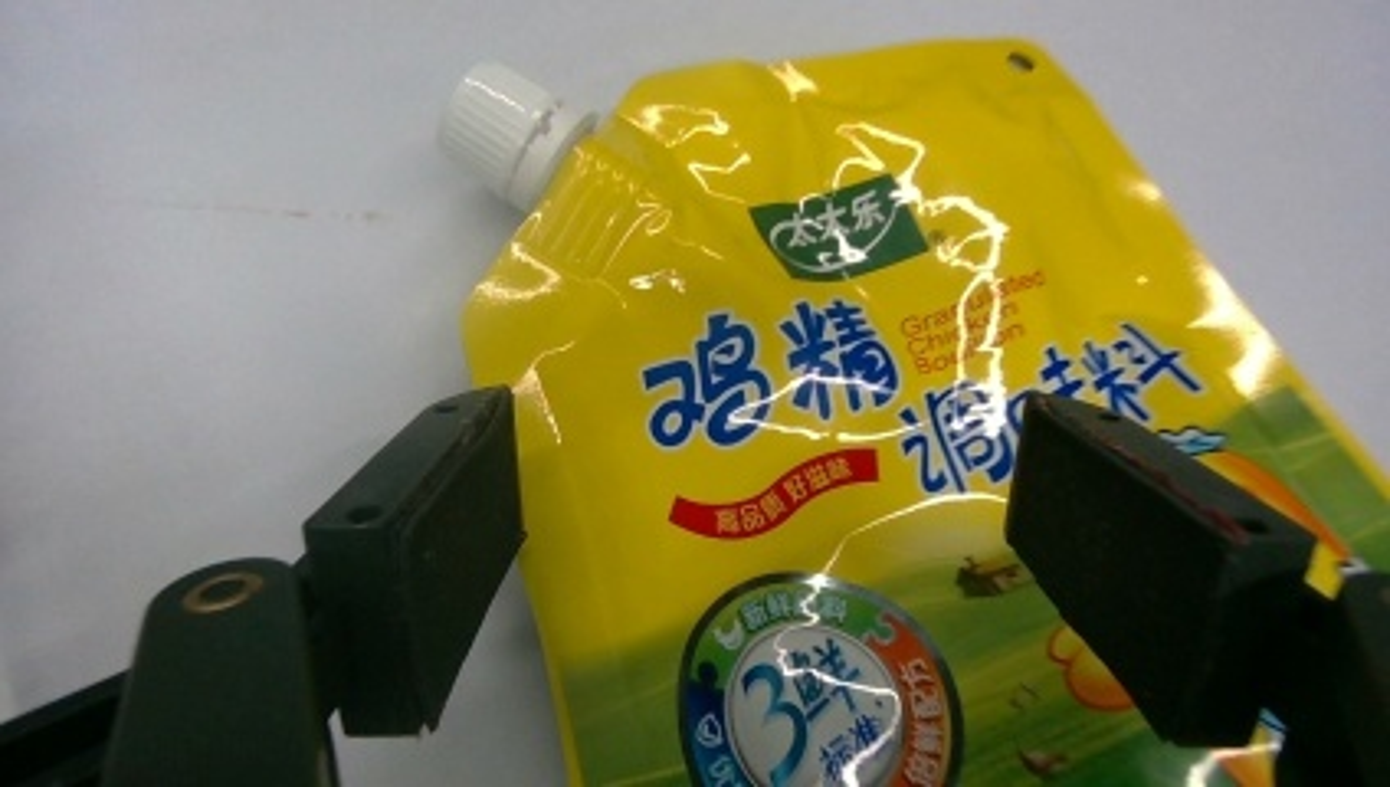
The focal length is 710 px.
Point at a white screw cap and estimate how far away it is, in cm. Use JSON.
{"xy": [509, 122], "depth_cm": 12.1}
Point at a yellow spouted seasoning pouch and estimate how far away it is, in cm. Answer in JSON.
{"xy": [919, 444], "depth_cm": 12.7}
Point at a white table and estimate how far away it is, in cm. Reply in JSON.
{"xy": [214, 247], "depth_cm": 13.3}
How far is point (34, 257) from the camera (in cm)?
12.8
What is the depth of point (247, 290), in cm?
13.0
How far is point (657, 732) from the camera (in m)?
0.102
